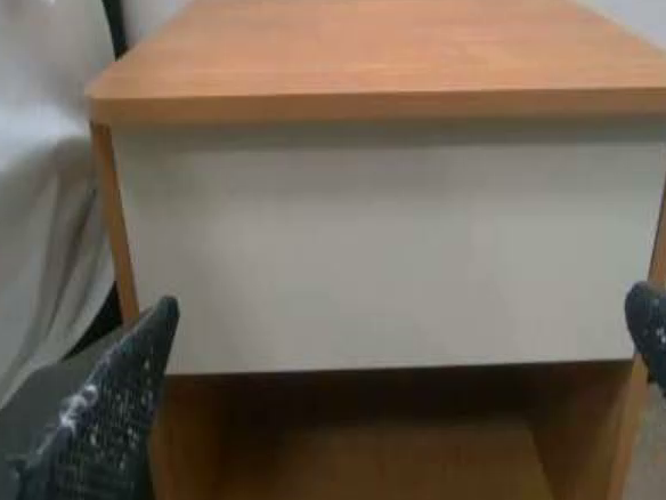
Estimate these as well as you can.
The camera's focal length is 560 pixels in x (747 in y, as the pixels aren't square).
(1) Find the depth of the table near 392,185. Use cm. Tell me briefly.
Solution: 37.1 centimetres from the camera.
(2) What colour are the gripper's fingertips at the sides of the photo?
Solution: Dark grey or black
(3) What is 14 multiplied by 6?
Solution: 84
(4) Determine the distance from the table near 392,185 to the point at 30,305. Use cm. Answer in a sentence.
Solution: That's roughly 25.4 centimetres.
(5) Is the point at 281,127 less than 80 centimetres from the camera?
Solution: yep
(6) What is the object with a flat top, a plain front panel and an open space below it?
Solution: A nightstand or small cabinet
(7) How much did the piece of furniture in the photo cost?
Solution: The photo doesn't show its price, so I can't tell.
